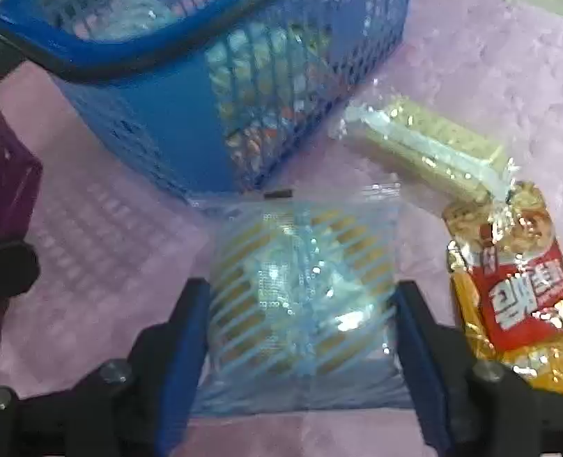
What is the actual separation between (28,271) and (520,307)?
196mm

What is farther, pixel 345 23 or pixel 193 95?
pixel 345 23

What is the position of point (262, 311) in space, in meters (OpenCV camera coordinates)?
(-0.005, 0.019, 0.100)

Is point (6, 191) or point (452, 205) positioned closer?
point (6, 191)

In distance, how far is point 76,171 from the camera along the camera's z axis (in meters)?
0.278

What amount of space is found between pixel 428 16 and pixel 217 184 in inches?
9.39

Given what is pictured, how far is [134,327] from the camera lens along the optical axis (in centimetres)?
21.2

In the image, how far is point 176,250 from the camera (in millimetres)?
232

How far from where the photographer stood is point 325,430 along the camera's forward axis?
0.174 m

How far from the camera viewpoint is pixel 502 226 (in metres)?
0.201

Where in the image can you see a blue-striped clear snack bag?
(302, 304)

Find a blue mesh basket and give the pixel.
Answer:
(229, 33)

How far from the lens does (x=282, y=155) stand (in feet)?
0.794

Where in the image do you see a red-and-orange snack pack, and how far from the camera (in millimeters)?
(522, 283), 181 millimeters

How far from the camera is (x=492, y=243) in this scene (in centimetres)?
19.8

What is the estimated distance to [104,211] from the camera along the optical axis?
255 mm

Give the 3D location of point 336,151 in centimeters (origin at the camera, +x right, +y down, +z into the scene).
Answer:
(3.3, -4.6, 25.1)

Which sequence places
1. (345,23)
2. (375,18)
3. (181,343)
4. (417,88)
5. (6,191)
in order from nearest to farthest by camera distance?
(181,343), (6,191), (345,23), (375,18), (417,88)

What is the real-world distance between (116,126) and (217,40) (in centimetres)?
9.8

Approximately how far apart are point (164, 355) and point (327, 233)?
0.052 m
